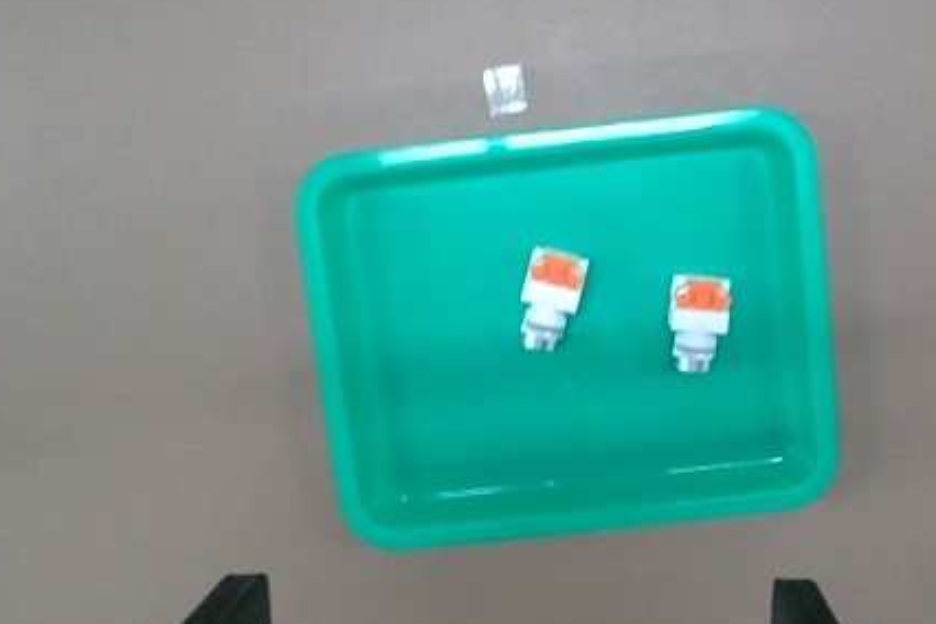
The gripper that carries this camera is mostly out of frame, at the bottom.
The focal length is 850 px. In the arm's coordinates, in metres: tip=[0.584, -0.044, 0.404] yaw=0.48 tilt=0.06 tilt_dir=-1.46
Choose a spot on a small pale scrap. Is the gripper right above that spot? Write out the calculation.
Small pale scrap: pixel (508, 91)
Spot straight below the gripper: (576, 281)
Error right in the image ≈ -0.044 m
Error up in the image ≈ 0.127 m
Image right, in the arm's axes = (cos(yaw), sin(yaw)) = (cos(0.48), sin(0.48)) = (0.887, 0.462)
Image up, in the arm's axes = (-sin(yaw), cos(yaw)) = (-0.462, 0.887)
Move = error right · image right + error up · image up = -0.044 · (0.887, 0.462) + 0.127 · (-0.462, 0.887) = (-0.098, 0.092) m
Goal = tip + move = (0.584, -0.044) + (-0.098, 0.092) = (0.486, 0.048) m
Length of the move = √((-0.098)² + 0.092²) = 0.134 m
Lined up (within 0.02 m)? 0.134 ≥ 0.02, so no
